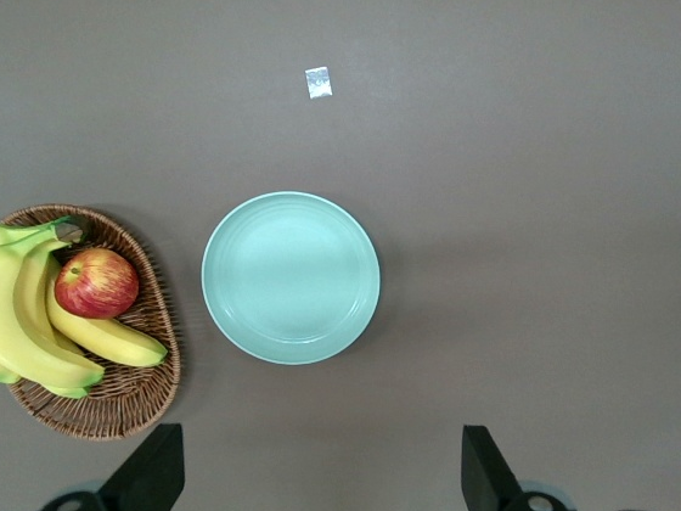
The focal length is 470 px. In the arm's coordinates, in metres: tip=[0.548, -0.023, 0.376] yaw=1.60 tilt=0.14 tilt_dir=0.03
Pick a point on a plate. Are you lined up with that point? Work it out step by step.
Plate: pixel (291, 276)
Where the gripper would land: (344, 236)
Offset right in the image: about -0.062 m
Offset up in the image: about -0.047 m
Image right, in the arm's axes = (cos(yaw), sin(yaw)) = (cos(1.60), sin(1.60)) = (-0.029, 1.000)
Image up, in the arm's axes = (-sin(yaw), cos(yaw)) = (-1.000, -0.029)
Move = offset right * image right + offset up * image up = -0.062 * (-0.029, 1.000) + (-0.047) * (-1.000, -0.029) = (0.049, -0.061) m
Goal = tip + move = (0.548, -0.023) + (0.049, -0.061) = (0.597, -0.084) m
Length of the move = sqrt(0.049^2 + (-0.061)^2) = 0.078 m
Lined up (within 0.02 m)? 0.078 >= 0.02, so no
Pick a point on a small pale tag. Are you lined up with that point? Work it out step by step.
Small pale tag: pixel (320, 82)
Where the gripper would land: (344, 236)
Offset right in the image: about -0.022 m
Offset up in the image: about 0.166 m
Image right, in the arm's axes = (cos(yaw), sin(yaw)) = (cos(1.60), sin(1.60)) = (-0.029, 1.000)
Image up, in the arm's axes = (-sin(yaw), cos(yaw)) = (-1.000, -0.029)
Move = offset right * image right + offset up * image up = -0.022 * (-0.029, 1.000) + 0.166 * (-1.000, -0.029) = (-0.165, -0.027) m
Goal = tip + move = (0.548, -0.023) + (-0.165, -0.027) = (0.383, -0.050) m
Length of the move = sqrt((-0.165)^2 + (-0.027)^2) = 0.167 m
Lined up (within 0.02 m)? 0.167 >= 0.02, so no
